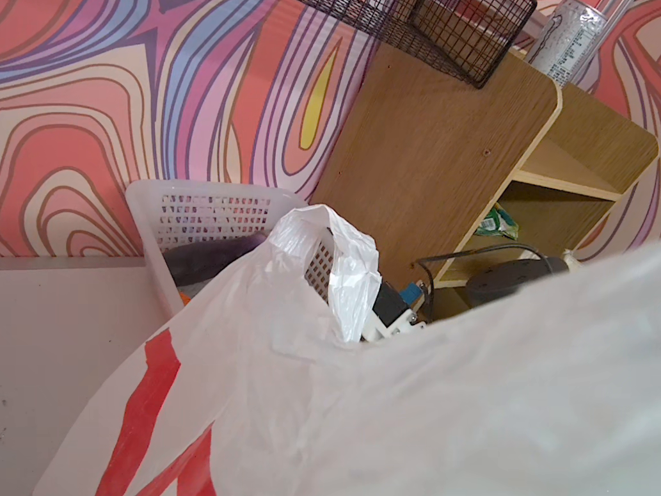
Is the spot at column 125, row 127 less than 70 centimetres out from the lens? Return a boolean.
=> true
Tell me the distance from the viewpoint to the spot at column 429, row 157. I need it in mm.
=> 530 millimetres
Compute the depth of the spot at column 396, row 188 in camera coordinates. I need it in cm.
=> 57.1 centimetres
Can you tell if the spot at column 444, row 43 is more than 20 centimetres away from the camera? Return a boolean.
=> true
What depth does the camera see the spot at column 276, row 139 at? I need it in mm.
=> 626 millimetres
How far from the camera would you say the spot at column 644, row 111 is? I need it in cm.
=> 72.5 centimetres
